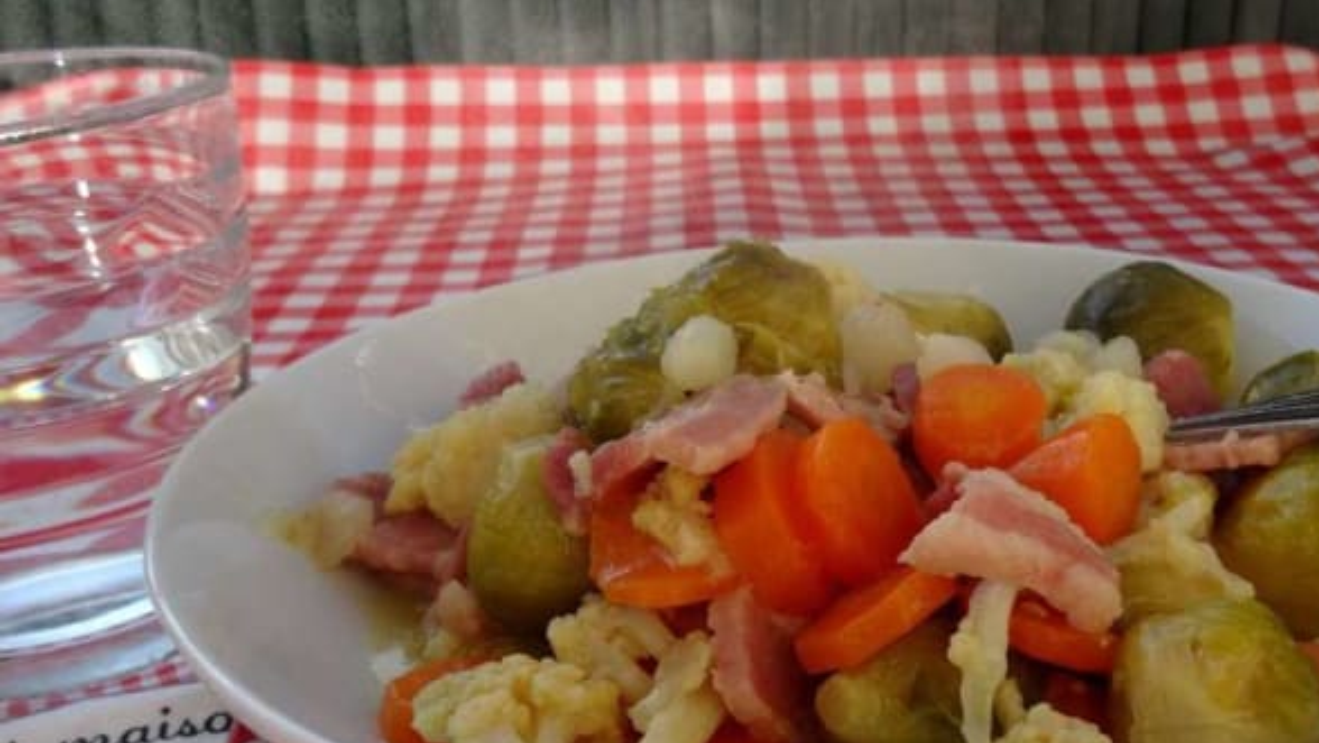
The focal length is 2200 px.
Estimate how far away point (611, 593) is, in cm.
32.4
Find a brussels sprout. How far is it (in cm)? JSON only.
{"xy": [730, 297], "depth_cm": 36.4}
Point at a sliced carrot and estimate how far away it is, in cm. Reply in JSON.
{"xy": [770, 528], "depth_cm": 32.0}
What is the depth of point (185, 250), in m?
0.41
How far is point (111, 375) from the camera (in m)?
0.39
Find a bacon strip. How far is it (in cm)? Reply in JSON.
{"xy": [1019, 548], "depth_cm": 30.6}
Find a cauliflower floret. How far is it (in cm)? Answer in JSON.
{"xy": [526, 728], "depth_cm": 31.2}
